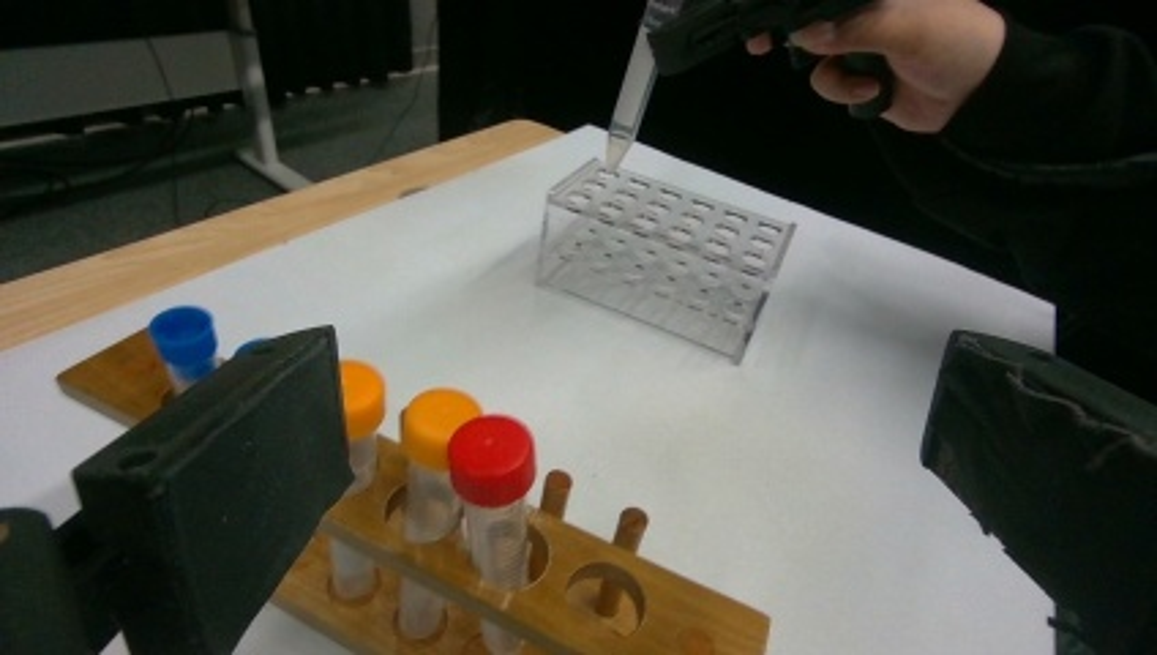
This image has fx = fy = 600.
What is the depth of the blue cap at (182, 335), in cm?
19.0
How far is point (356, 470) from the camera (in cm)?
17.4
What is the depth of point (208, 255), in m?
0.435
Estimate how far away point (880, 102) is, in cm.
33.0
